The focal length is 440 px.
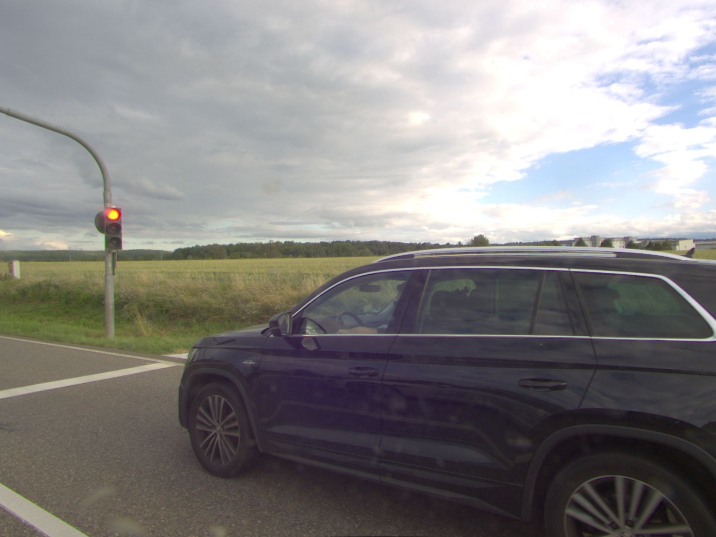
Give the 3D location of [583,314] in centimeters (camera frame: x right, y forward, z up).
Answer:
(118, 224, -23)

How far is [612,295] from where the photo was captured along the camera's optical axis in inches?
85.8

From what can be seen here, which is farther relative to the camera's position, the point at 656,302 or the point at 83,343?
the point at 83,343

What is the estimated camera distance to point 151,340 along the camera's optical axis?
1070 cm

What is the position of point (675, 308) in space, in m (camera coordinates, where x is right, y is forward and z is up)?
(1.41, 1.88, -0.17)

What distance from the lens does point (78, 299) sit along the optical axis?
20.4 m

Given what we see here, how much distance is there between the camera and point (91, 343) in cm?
1079

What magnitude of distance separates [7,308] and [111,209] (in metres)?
16.0

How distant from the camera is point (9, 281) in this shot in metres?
26.7

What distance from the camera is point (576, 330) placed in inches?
83.9

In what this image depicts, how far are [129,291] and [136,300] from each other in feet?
2.53

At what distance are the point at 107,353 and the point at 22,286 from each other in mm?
20075

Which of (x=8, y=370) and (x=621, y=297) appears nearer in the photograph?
(x=621, y=297)

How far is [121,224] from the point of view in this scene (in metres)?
12.4

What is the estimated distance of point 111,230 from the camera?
12286 millimetres

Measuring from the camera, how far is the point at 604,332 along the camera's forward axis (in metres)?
2.06

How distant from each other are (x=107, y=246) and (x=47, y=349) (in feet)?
10.7

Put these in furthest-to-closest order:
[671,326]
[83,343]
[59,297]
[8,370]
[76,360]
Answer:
[59,297], [83,343], [76,360], [8,370], [671,326]

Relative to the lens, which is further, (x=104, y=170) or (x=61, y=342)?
(x=104, y=170)

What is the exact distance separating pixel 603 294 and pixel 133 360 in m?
8.51

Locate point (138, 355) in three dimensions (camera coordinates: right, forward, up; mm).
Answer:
(-4459, 9149, -1702)

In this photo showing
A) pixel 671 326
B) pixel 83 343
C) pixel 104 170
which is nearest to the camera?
pixel 671 326

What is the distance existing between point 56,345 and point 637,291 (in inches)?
472
